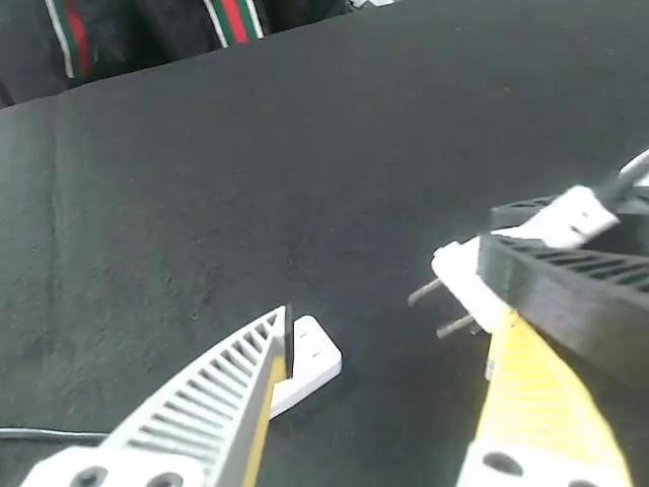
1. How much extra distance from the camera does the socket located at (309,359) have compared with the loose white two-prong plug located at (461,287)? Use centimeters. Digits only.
9.7
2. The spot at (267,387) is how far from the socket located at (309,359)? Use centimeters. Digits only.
13.0
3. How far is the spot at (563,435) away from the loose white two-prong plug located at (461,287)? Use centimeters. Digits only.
5.7
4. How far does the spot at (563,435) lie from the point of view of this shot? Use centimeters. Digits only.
7.9
